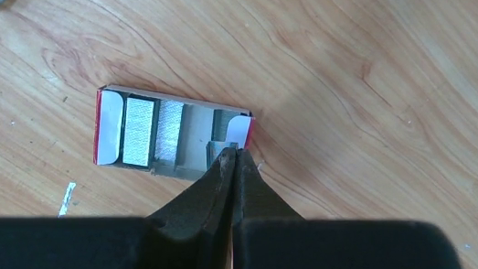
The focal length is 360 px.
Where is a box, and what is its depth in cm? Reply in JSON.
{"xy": [157, 133], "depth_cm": 16.9}
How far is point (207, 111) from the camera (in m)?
0.163
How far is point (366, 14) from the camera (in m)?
0.155
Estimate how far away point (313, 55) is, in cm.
16.1
